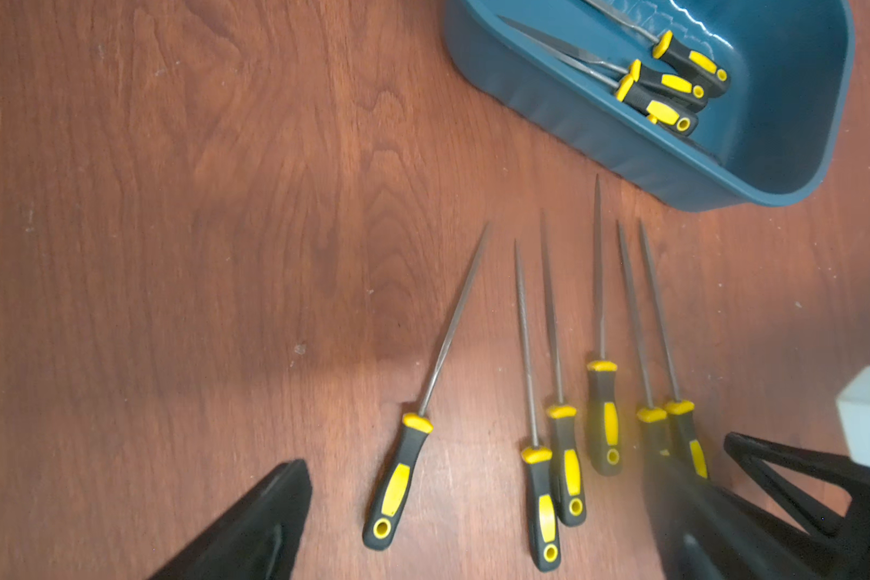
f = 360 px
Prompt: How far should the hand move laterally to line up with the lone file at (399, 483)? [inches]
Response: Around 1.6 in to the left.

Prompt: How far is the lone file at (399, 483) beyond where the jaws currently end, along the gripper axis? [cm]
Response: Around 5.6 cm forward.

